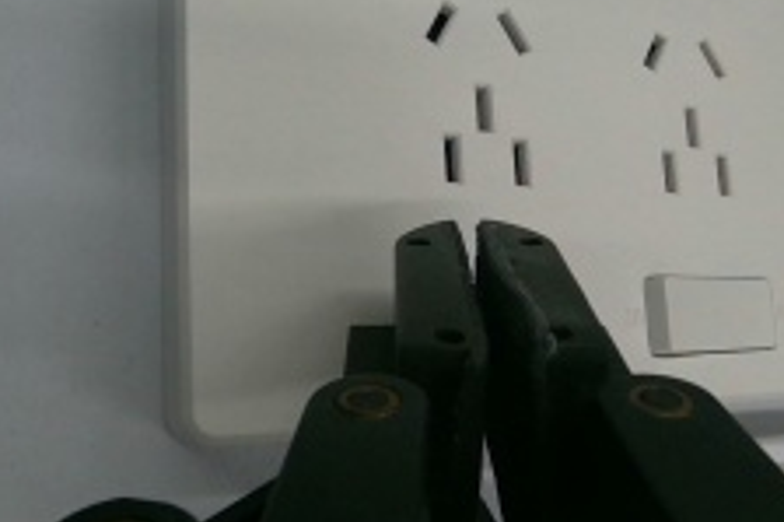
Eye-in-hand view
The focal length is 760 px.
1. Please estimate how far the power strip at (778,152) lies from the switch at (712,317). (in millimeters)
39 mm
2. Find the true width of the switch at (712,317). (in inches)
0.5 in
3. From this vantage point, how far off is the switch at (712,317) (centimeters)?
13.8 cm
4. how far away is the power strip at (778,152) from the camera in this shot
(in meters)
0.151 m
